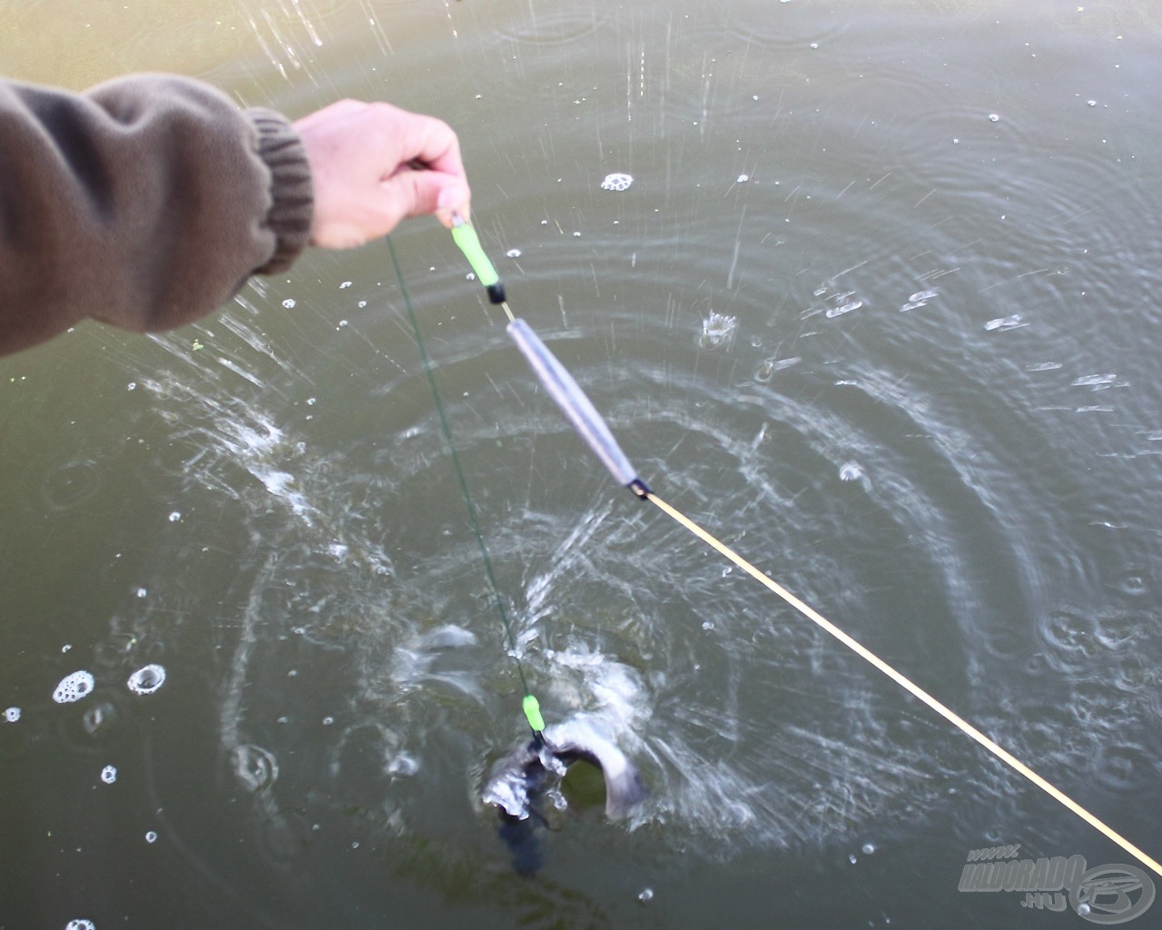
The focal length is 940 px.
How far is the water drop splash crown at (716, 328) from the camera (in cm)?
302.0
